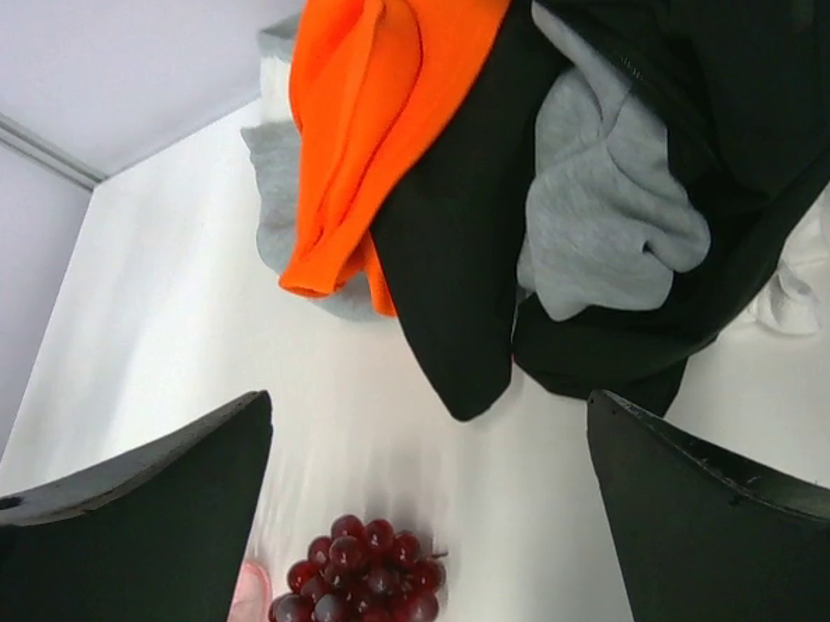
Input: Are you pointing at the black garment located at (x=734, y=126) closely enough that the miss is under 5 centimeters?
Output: no
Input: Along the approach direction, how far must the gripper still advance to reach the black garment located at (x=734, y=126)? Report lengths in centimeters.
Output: 8.4 centimeters
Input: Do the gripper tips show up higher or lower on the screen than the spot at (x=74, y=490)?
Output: higher
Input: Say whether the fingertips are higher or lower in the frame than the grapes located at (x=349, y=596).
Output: higher
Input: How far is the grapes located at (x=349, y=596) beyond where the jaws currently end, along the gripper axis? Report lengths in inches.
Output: 0.2 inches
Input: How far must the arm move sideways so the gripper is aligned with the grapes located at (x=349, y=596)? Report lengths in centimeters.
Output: 4.8 centimeters left
